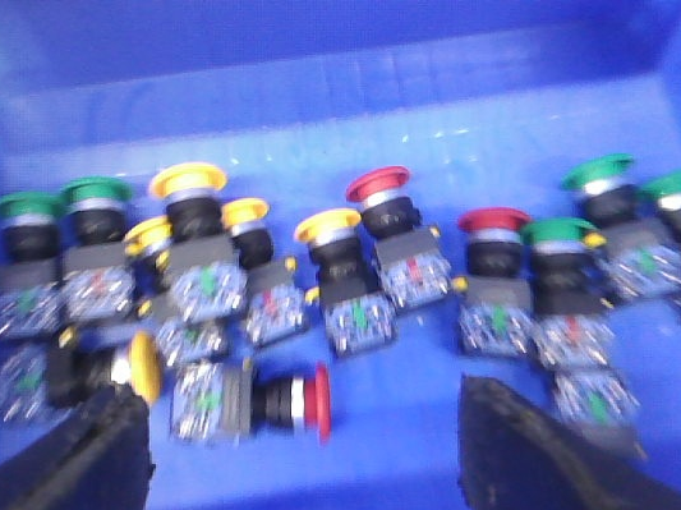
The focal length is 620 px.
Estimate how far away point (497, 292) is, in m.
0.317
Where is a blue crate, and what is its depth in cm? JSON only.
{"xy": [483, 95], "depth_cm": 38.4}
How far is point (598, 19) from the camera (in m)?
0.394
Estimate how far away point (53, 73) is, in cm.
37.5
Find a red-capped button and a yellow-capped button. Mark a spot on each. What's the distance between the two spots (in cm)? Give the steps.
Red-capped button: pixel (387, 178), depth ≈ 33.9 cm
Yellow-capped button: pixel (188, 175), depth ≈ 31.1 cm
Gap in the image plane ≈ 10.3 cm
Depth gap = 33.9 − 31.1 = 2.8 cm
Total distance = √(gap in the image plane² + depth gap²) = √(10.3² + 2.8²) = 10.7 cm
